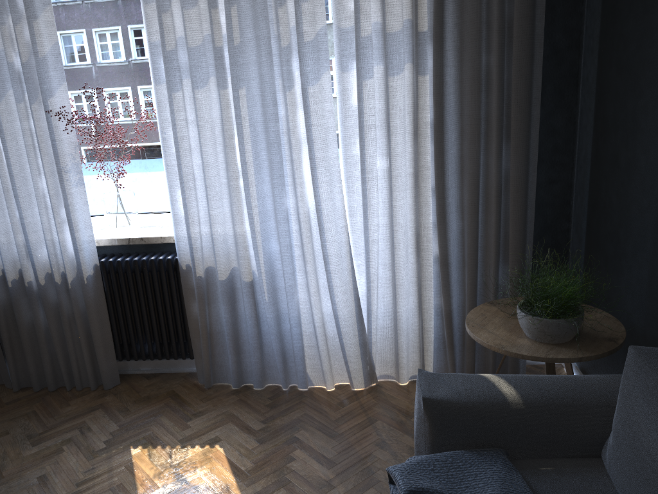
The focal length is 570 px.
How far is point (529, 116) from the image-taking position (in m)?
2.64

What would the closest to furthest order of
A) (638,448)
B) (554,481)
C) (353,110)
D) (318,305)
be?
(638,448), (554,481), (353,110), (318,305)

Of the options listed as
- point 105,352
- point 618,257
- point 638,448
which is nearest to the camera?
point 638,448

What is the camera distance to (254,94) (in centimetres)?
272

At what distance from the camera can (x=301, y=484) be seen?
7.72 ft

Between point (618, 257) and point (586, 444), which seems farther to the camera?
point (618, 257)

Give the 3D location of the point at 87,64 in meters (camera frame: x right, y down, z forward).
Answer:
(-1.32, -1.04, 3.11)

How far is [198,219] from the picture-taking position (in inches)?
114

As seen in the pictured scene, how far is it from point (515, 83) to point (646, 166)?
2.37 feet

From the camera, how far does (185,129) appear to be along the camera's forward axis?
275cm

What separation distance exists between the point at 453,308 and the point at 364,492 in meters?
1.06

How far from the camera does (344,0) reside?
8.41 feet

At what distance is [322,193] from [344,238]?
260 mm

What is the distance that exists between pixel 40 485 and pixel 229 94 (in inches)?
75.7

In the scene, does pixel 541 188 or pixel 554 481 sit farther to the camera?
pixel 541 188

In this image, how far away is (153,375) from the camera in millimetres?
3338

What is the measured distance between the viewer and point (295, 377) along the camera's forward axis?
3.11 m

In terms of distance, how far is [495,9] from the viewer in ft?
8.18

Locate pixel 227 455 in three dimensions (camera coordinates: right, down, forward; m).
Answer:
(-0.46, 0.90, 2.57)

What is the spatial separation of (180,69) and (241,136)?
423 millimetres

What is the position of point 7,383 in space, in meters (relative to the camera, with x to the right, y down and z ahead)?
(-1.85, 0.73, 3.29)

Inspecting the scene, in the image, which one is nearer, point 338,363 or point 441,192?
point 441,192

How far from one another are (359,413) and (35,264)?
6.11ft
